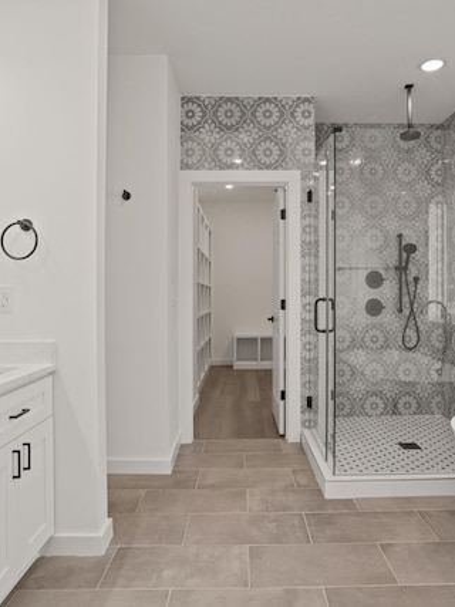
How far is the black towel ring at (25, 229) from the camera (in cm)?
195.0
